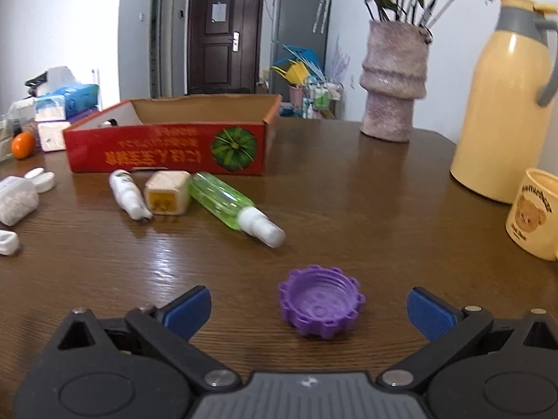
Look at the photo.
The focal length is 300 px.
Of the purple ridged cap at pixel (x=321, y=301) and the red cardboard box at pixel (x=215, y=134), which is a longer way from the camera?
red cardboard box

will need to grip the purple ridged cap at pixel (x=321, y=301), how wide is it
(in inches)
2

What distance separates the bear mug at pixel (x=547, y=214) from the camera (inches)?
10

